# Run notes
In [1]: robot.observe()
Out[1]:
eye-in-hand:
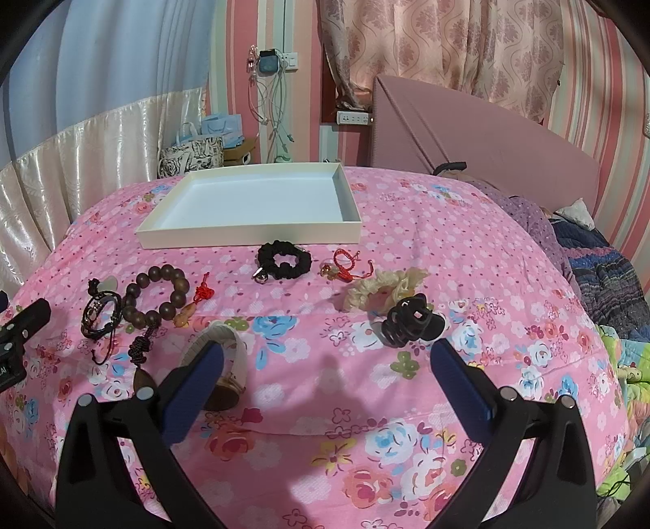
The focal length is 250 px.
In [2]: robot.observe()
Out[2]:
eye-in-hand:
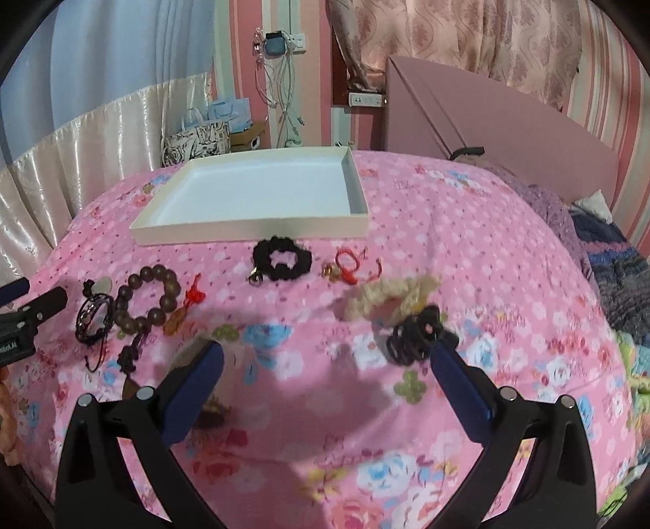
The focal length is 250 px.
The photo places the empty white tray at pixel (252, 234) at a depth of 28.6 cm.
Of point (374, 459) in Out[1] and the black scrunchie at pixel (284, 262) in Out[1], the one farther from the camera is the black scrunchie at pixel (284, 262) in Out[1].
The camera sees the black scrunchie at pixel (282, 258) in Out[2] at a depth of 27.4 cm.
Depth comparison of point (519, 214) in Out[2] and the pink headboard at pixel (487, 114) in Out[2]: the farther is the pink headboard at pixel (487, 114) in Out[2].
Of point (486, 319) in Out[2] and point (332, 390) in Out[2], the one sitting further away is point (486, 319) in Out[2].
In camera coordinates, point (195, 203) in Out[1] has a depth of 41.3 cm.
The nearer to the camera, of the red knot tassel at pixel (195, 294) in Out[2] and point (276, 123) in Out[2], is the red knot tassel at pixel (195, 294) in Out[2].
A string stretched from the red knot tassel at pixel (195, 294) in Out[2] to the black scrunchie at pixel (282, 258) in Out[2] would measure 10.3 cm.
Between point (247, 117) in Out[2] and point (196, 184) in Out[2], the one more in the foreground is point (196, 184) in Out[2].
